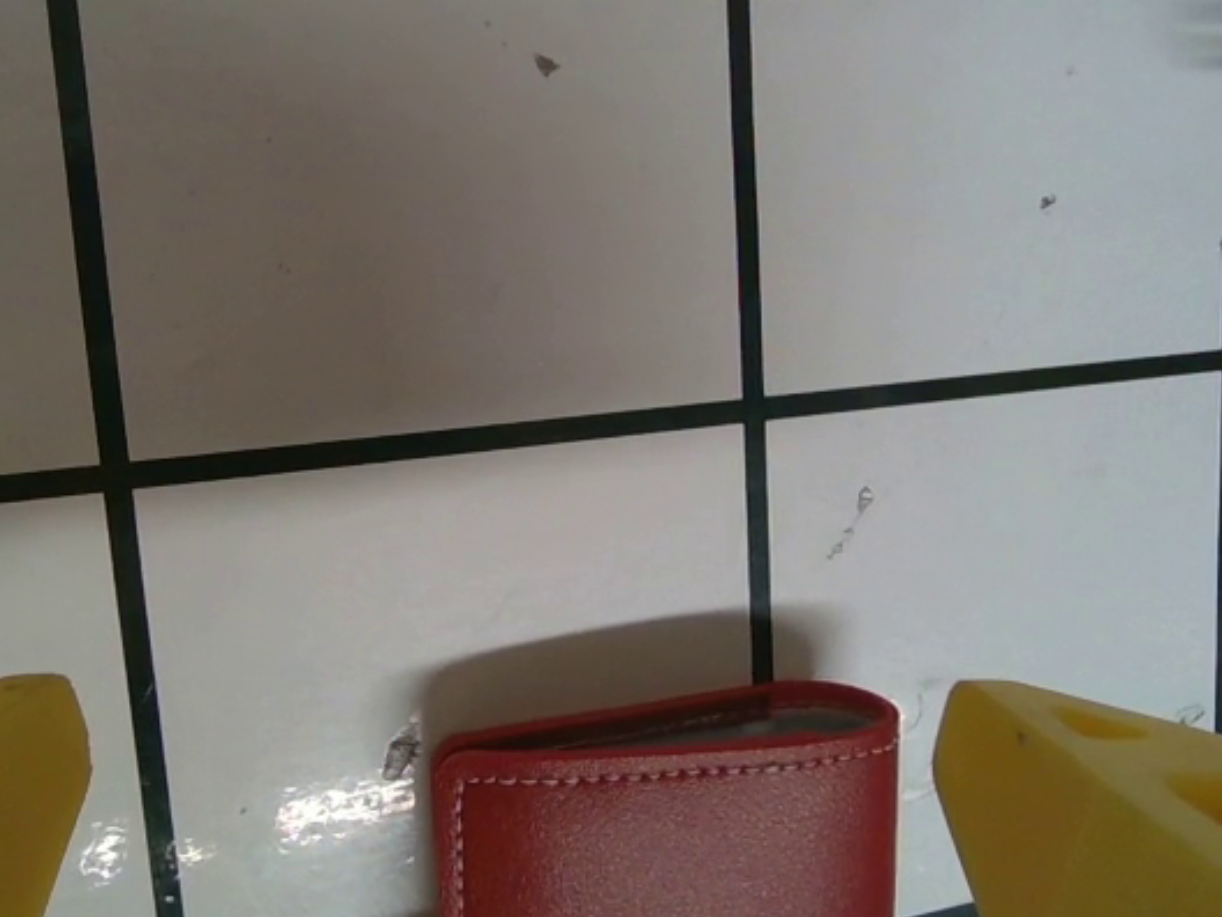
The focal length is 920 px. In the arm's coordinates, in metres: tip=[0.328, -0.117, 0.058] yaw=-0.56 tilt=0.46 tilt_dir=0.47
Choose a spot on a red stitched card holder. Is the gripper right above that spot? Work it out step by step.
Red stitched card holder: at (725, 813)
Where the gripper would land: (429, 588)
Offset right in the picture ~ 0.041 m
Offset up in the picture ~ -0.032 m
Picture right, in the arm's axes = (cos(yaw), sin(yaw)) = (cos(-0.56), sin(-0.56)) = (0.847, -0.531)
Picture up, in the arm's axes = (-sin(yaw), cos(yaw)) = (0.531, 0.847)
Move = offset right * picture right + offset up * picture up = 0.041 * (0.847, -0.531) + (-0.032) * (0.531, 0.847) = (0.018, -0.049) m
Target = tip + move = (0.328, -0.117) + (0.018, -0.049) = (0.346, -0.166) m
Distance to move = sqrt(0.018**2 + (-0.049)**2) = 0.052 m
Lined up (within 0.02 m)? 0.052 >= 0.02, so no
